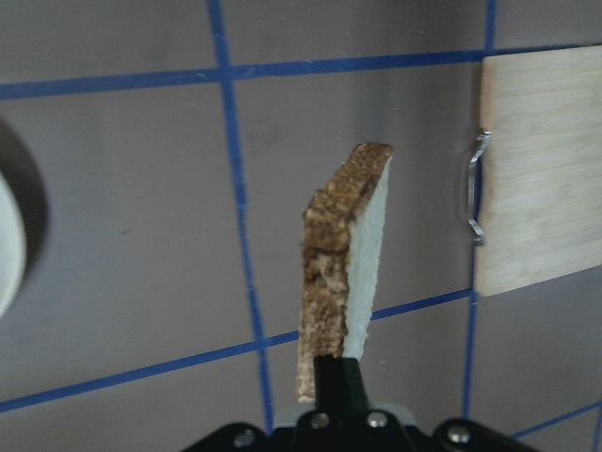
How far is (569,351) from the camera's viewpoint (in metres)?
0.548

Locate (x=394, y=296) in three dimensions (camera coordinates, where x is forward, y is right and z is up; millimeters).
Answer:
(437, 91, -70)

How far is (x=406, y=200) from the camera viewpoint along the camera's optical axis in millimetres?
406

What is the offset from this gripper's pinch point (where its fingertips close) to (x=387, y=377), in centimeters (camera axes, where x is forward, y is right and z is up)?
(30.7, 7.8, -10.4)

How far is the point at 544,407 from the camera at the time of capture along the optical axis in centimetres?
56.8

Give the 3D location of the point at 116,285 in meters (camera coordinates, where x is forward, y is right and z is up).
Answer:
(0.348, -0.149, -0.047)

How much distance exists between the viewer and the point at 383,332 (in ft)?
1.465

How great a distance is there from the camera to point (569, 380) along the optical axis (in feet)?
1.860

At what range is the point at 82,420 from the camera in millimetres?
375

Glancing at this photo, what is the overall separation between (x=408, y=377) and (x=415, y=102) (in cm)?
29.0

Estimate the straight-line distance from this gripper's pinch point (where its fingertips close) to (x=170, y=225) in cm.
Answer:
22.7

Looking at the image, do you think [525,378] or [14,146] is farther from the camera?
[525,378]

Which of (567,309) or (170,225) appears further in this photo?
(567,309)

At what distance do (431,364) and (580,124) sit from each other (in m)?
0.289

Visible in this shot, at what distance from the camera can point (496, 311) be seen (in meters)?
0.485

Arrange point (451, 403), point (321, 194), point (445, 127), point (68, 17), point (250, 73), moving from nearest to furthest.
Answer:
point (321, 194), point (68, 17), point (250, 73), point (445, 127), point (451, 403)

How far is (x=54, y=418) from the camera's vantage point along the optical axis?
0.367 meters

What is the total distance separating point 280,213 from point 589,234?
350 mm

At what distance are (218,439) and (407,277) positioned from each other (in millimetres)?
352

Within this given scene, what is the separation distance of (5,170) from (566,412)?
69.5cm

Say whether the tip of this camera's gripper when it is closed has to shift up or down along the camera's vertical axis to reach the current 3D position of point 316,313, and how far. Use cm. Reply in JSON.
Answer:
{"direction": "up", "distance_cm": 2.7}

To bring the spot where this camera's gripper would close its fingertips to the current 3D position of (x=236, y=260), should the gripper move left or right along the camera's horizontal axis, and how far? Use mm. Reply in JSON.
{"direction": "left", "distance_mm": 68}

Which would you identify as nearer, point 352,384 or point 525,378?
point 352,384

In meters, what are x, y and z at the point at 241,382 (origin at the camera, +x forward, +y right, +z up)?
(0.413, -0.058, -0.148)

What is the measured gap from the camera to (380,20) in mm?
346

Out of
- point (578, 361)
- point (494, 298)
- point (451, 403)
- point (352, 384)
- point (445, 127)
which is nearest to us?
point (352, 384)

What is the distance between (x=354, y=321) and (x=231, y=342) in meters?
0.254
